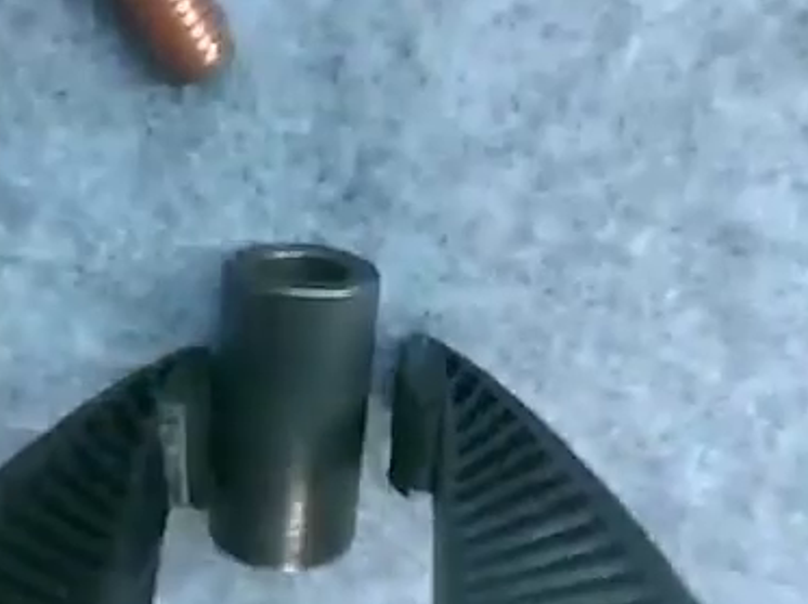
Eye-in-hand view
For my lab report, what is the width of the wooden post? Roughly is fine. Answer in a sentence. I can't find the wooden post in this picture.
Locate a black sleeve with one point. (293, 321)
